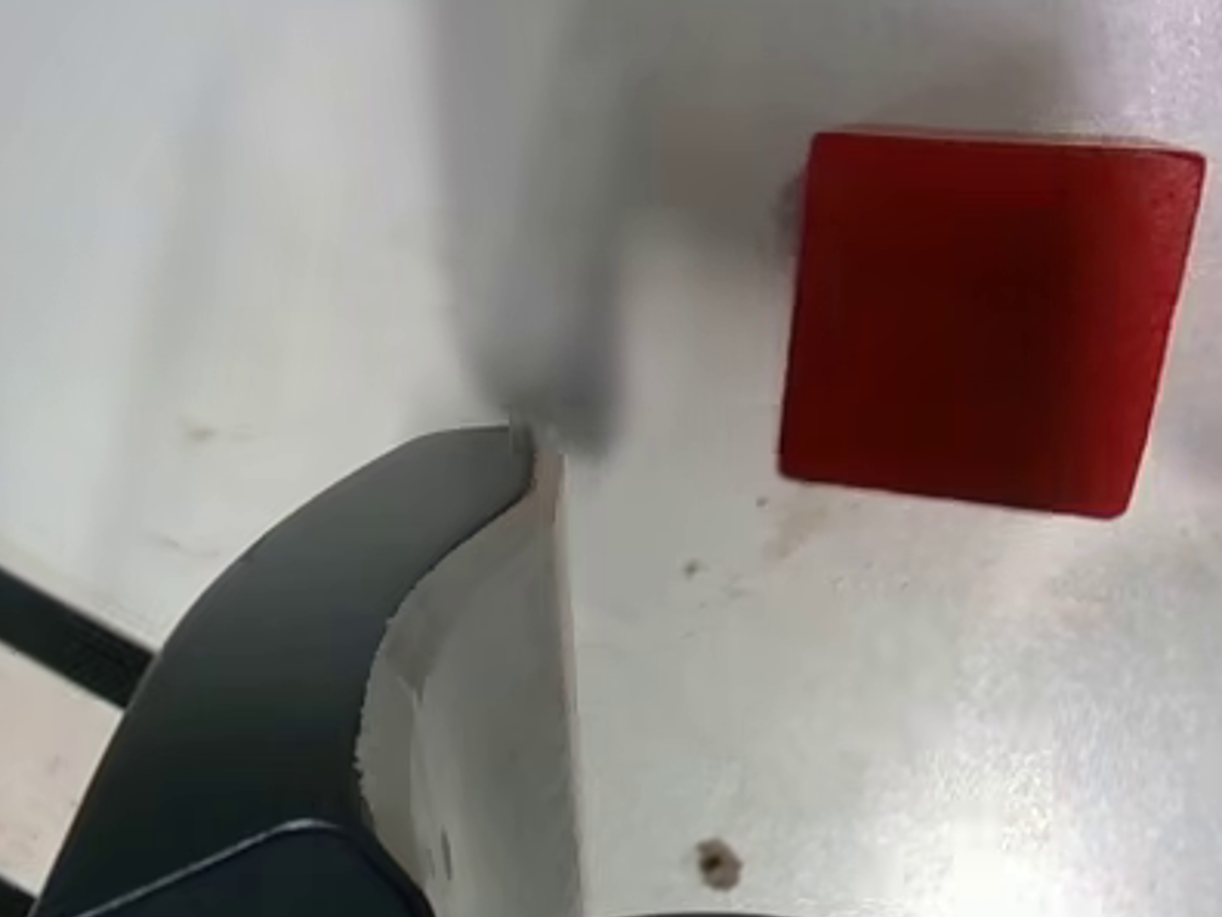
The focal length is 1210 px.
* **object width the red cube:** 42 mm
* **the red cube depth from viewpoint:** 139 mm
